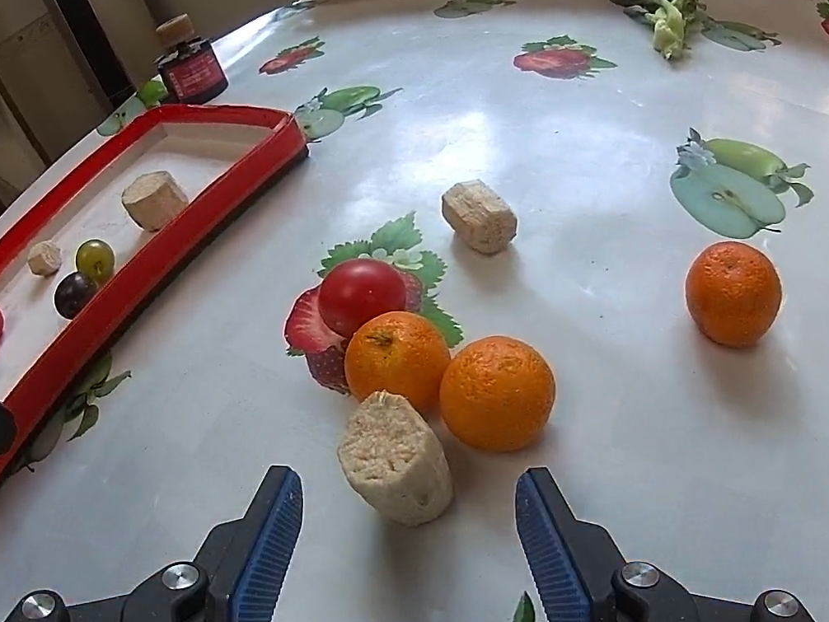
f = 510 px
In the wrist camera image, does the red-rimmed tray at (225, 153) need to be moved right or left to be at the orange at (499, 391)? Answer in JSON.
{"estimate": "right"}
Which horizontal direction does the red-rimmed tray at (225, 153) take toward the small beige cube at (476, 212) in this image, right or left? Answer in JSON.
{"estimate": "right"}
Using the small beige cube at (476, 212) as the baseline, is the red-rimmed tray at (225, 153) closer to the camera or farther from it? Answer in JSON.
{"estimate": "farther"}
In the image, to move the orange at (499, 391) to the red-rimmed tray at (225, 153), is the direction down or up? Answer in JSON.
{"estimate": "up"}
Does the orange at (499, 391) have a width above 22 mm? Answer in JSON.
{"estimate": true}
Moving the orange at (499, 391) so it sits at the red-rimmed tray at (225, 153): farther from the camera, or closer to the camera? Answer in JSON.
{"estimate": "farther"}
